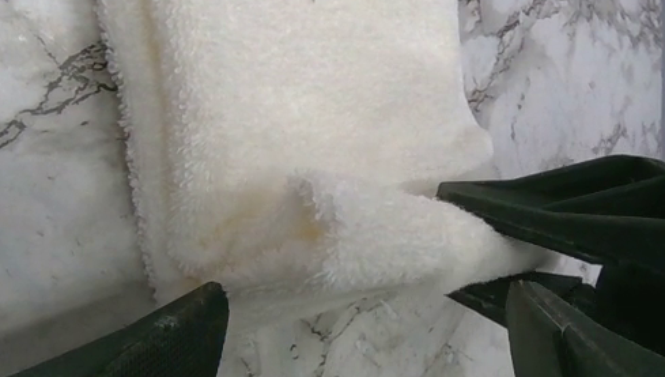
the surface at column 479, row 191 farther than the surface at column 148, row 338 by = 10 cm.
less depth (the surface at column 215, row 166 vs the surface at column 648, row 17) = The surface at column 215, row 166.
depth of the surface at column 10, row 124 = 14 cm.
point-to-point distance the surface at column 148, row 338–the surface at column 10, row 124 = 6 cm.
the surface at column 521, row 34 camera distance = 33 cm.
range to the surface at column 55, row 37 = 14 cm.
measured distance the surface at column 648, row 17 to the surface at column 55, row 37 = 57 cm.
